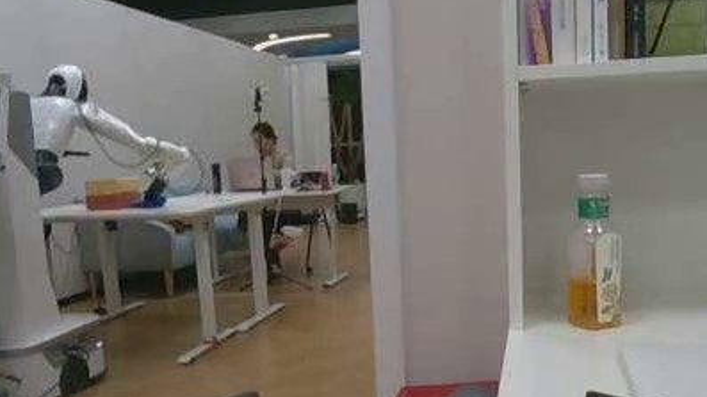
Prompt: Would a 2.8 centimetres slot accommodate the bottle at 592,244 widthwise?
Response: No.

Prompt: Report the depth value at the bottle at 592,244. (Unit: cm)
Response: 89.8

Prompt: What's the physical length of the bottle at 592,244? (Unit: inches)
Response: 7.8

